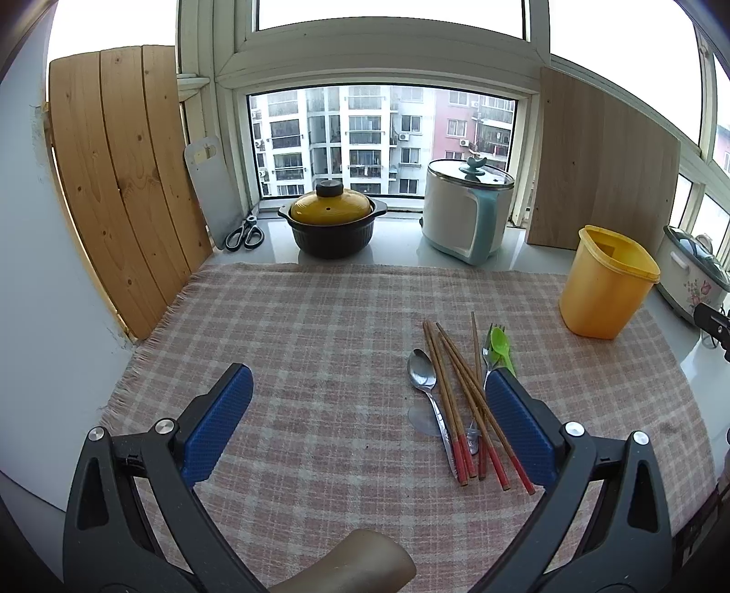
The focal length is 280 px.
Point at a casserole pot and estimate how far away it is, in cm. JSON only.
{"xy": [331, 221], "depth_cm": 45.4}
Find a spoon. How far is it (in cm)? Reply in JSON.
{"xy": [422, 373], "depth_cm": 30.7}
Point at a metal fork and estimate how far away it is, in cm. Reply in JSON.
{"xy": [472, 433], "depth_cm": 25.0}
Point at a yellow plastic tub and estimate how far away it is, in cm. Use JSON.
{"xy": [594, 283], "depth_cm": 29.1}
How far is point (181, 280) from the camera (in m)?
0.439
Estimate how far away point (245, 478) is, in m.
0.212
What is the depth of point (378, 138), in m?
0.595
